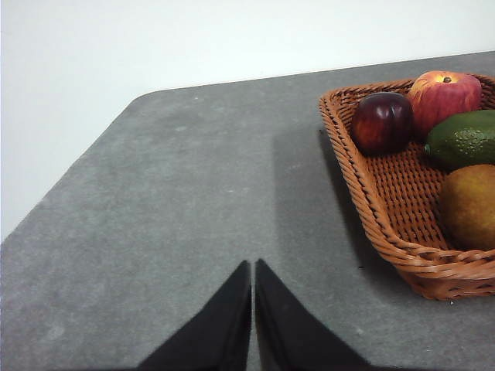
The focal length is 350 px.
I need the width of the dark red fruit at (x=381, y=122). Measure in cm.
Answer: around 6.2cm
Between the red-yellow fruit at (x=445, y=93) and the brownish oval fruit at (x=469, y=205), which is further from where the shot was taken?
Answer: the red-yellow fruit
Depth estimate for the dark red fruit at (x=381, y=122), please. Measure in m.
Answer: around 0.348m
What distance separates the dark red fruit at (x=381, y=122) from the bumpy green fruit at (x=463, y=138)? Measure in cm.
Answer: around 7.2cm
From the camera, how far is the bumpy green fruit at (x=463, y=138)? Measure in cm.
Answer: around 30.9cm
